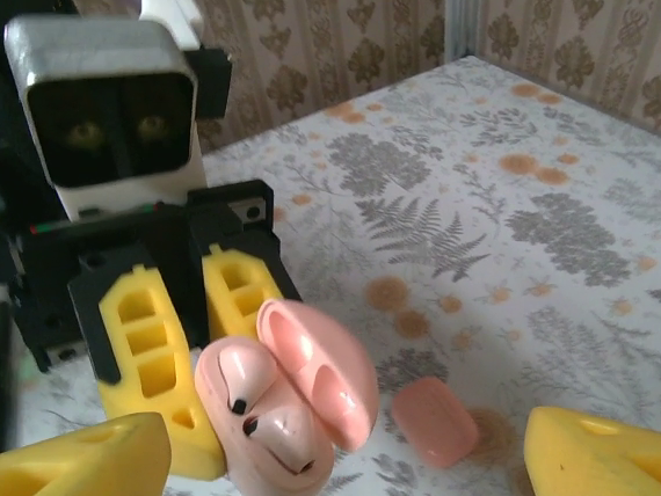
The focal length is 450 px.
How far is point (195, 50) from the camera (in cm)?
13.7
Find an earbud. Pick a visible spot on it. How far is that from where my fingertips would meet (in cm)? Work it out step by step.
Where the fingertips would meet: pixel (347, 431), depth ≈ 9.3 cm
Earbud: pixel (249, 369), depth ≈ 11.7 cm
Forward = object depth - fingertip depth = 11.7 - 9.3 = 2.4 cm
Right of the fingertips ≈ -2.5 cm
Down from the fingertips ≈ -0.7 cm
Distance = sqrt(forward^2 + right^2 + down^2) = sqrt(2.4^2 + (-2.5)^2 + (-0.7)^2) = 3.5 cm
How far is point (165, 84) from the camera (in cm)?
12.0
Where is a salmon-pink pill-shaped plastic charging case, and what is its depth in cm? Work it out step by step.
Location: (327, 378)
Edge pixels: (224, 450), (361, 345)
Size in pixels = sqrt((361 - 224)^2 + (450 - 345)^2) = 173 px
Actual size ≈ 4.5 cm
Distance = focal length * actual size / size in pixels = 450 * 4.5 / 173 = 11.7 cm
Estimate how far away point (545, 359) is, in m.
0.343
